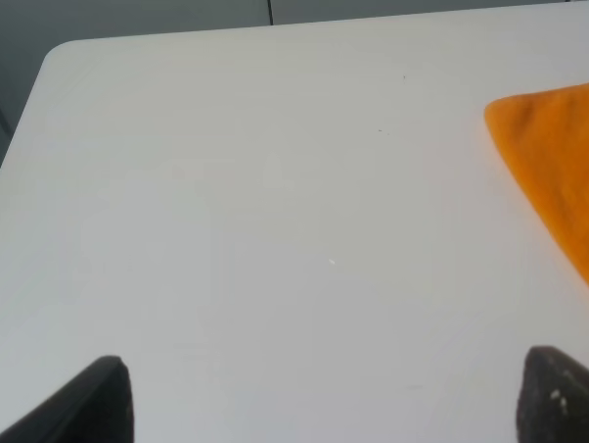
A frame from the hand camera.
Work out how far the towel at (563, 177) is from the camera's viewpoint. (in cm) 46.7 centimeters
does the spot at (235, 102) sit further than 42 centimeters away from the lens yep
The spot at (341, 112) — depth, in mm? 537 millimeters
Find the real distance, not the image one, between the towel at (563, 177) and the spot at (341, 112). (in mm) 193 millimeters
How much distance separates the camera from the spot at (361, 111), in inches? 21.2 inches
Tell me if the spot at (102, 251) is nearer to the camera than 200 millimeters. nope
